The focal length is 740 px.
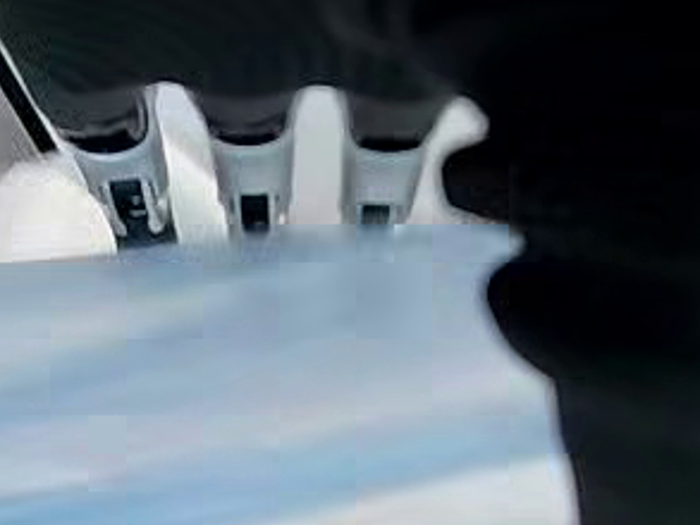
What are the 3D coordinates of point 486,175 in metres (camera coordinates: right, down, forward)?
(0.012, -0.007, 0.066)

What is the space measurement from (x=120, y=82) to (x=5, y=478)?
0.108m

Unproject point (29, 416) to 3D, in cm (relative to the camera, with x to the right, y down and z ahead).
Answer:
(-7.1, 3.4, 16.5)

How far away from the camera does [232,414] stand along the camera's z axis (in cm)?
16.3

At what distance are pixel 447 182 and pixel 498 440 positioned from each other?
0.101 m

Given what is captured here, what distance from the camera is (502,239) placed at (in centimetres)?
16.8

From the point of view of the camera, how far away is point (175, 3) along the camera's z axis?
68mm

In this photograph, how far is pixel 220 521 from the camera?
155mm

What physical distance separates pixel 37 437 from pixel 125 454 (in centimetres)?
2.0

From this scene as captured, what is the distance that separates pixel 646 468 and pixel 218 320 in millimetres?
135

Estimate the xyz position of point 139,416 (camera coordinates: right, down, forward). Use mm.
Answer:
(-47, 34, 164)

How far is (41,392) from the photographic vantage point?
16.9cm

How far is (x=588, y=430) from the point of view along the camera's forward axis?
54mm

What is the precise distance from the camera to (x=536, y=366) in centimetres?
5.8

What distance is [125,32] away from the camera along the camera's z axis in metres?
0.073

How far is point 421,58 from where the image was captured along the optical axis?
0.063 meters

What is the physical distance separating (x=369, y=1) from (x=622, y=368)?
3.3cm
